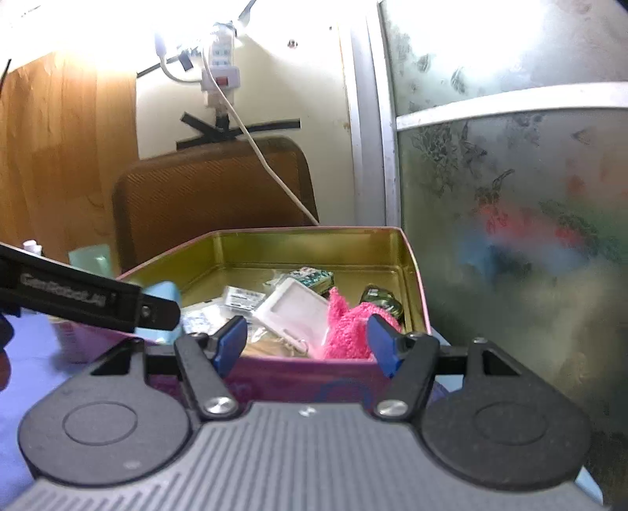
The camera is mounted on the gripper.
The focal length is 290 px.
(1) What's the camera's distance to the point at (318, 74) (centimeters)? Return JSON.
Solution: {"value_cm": 50.4}
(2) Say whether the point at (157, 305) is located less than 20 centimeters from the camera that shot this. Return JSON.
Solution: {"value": true}
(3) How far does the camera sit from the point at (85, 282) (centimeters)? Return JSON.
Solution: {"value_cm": 8.2}
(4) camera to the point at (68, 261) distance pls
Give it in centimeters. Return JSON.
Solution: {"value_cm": 44.4}
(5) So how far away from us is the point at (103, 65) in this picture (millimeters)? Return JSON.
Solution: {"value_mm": 376}
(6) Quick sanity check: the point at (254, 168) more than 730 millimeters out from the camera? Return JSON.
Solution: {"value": false}
